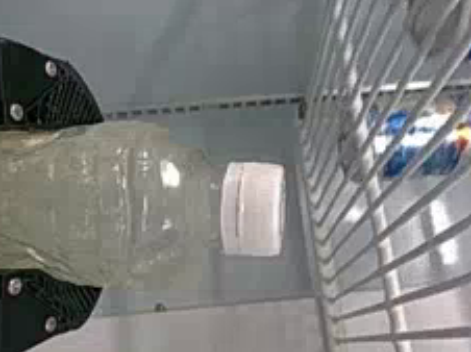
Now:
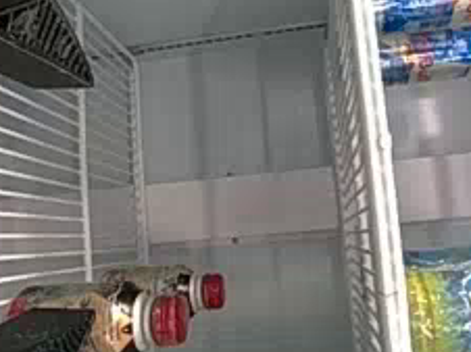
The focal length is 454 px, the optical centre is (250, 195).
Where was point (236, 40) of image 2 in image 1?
[176, 115]
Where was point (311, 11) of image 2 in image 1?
[284, 78]
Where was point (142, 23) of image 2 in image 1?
hidden
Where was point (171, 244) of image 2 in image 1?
out of view
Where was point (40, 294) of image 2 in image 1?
out of view
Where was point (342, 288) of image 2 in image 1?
out of view
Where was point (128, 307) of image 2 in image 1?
out of view
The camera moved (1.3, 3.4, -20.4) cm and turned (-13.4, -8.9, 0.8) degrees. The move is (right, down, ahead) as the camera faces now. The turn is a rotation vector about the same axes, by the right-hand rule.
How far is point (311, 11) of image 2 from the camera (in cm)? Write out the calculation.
Same point in image 1: (284, 78)
Lens distortion: small
With the camera's turn undone = (284, 78) rotated by (13.4, 8.9, -0.8) degrees = (361, -51)
Parallax in y = -51 - 11 = -62 px
Pixels from centre = -51 - 195 = -246 px
Depth = (focal length * move down - pixels from centre * move ahead) / parallax = (454 * 3.4 - (-246) * (-20.4)) / (-62) = (1543.6 - 5018.4) / (-62) = -3474.8 / (-62) = 56.0 cm
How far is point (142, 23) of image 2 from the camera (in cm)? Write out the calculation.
Same point in image 1: hidden, so can't triangulate
Estimated depth ≈ 57.1 cm
